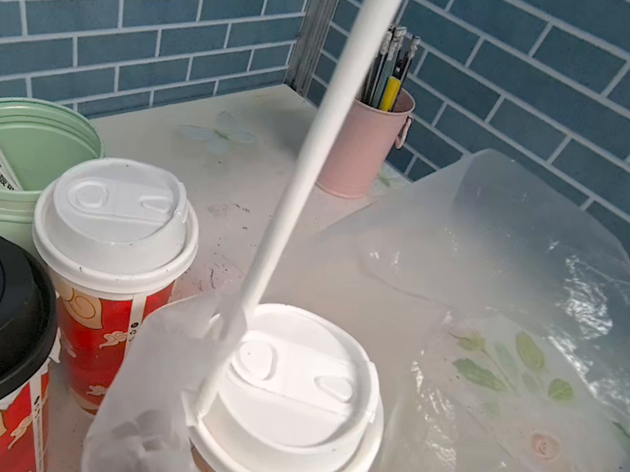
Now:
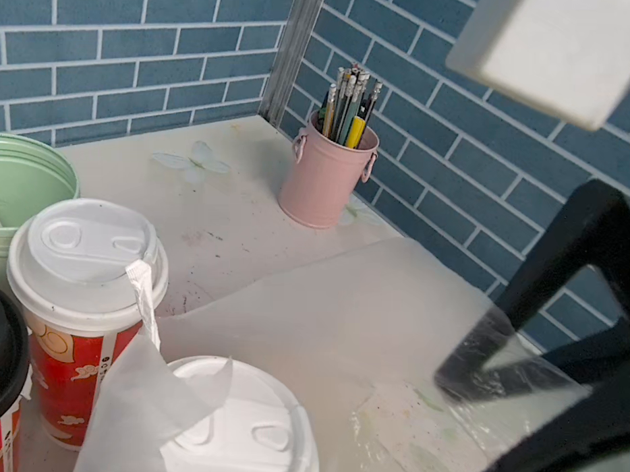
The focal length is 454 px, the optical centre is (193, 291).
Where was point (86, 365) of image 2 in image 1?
[115, 331]
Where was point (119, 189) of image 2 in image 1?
[142, 162]
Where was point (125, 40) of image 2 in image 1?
[146, 7]
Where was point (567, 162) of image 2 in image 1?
[623, 120]
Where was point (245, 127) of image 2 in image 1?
[270, 97]
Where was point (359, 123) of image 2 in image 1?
[394, 83]
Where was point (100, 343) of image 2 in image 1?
[129, 307]
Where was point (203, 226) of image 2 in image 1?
[229, 197]
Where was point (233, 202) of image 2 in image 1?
[259, 173]
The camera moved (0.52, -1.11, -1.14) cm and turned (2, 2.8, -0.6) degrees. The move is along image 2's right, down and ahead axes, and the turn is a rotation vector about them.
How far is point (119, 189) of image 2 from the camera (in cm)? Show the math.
In image 1: (142, 162)
Lens distortion: small, but non-square pixels can throw off triangulation
Depth by eye ≈ 56.9 cm
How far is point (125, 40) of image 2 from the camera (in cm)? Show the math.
In image 1: (146, 7)
Lens distortion: small, but non-square pixels can throw off triangulation
Depth by eye ≈ 61.6 cm
